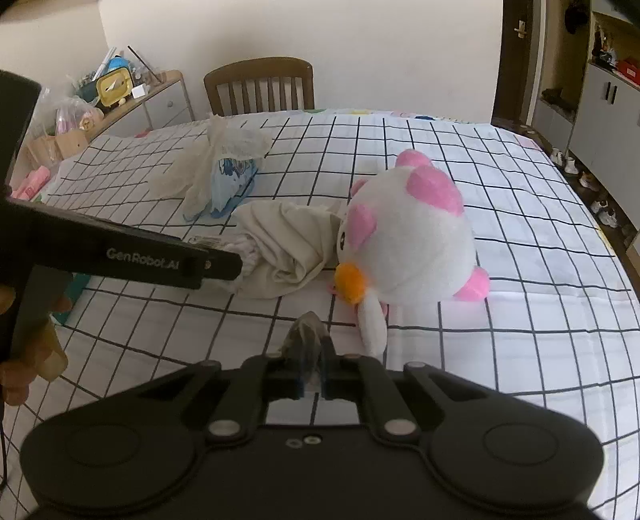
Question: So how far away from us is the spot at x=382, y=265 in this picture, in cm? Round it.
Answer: Approximately 15 centimeters.

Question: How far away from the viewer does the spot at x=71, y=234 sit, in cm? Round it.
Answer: Approximately 8 centimeters.

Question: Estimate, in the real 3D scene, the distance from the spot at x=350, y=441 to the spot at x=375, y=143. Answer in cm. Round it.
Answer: Approximately 38 centimeters.

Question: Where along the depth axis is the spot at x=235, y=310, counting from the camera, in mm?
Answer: Approximately 211 millimeters.

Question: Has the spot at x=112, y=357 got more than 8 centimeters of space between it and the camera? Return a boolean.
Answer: True

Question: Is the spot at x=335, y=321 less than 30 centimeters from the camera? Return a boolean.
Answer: True

